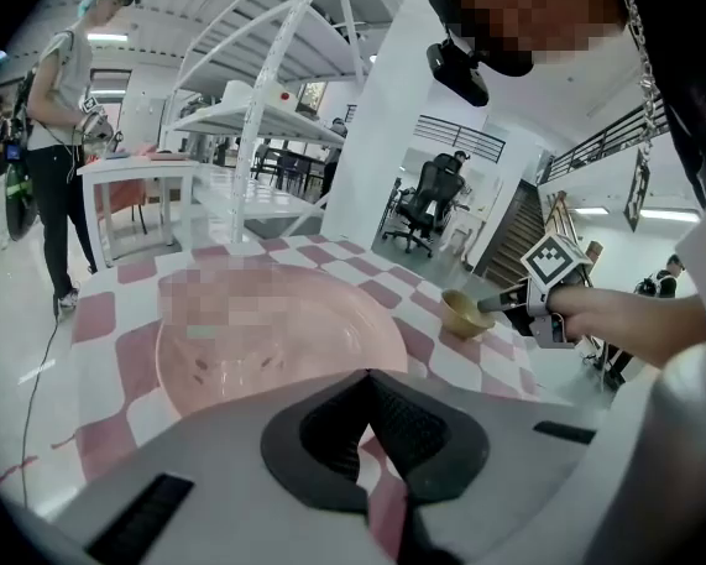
- Given 0.3 m, is the plate @ (283,339) nearer the camera than that?
A: Yes
B: No
- A
- Depth to point (252,126), please.
A: 0.45 m
B: 0.23 m
- A
- Point (413,261) or point (210,289), farther from camera?
A: point (413,261)
B: point (210,289)
- A
- Compute the depth of point (493,247) in camera coordinates.
A: 0.78 m
B: 1.27 m
C: 0.47 m
D: 2.08 m
- D
- is point (476,165) behind point (235,241) depth-wise
A: No
B: Yes
- B
